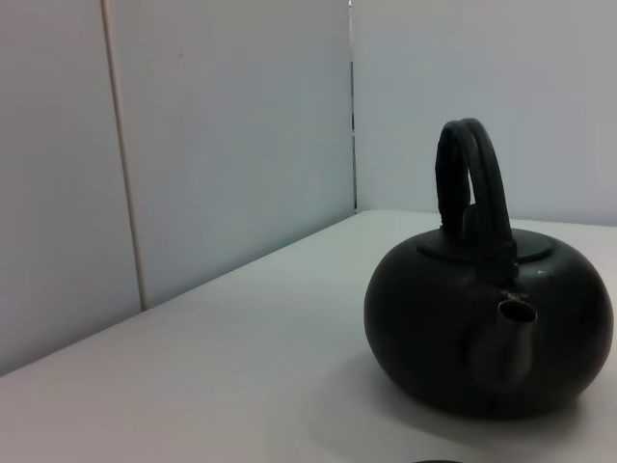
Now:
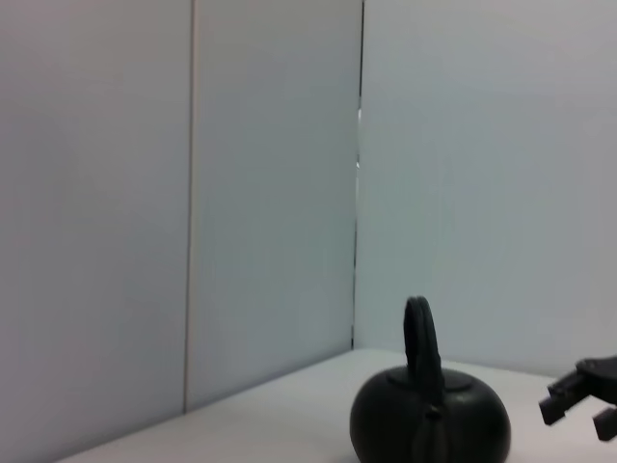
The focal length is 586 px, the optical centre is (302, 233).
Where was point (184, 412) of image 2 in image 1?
[142, 310]
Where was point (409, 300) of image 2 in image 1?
[448, 127]
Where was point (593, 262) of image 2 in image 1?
out of view
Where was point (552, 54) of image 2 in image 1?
out of view
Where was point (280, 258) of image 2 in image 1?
[254, 100]
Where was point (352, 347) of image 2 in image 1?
[355, 210]
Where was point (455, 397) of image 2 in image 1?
[533, 272]
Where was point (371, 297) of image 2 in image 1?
[376, 148]
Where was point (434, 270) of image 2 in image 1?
[456, 104]
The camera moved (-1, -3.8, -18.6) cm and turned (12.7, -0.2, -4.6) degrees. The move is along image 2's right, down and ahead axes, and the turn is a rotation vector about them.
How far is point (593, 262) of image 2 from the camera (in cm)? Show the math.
In image 1: out of view, so can't triangulate
Estimated depth ≈ 80.1 cm
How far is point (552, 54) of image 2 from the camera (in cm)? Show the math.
In image 1: out of view, so can't triangulate
Estimated depth ≈ 80.9 cm
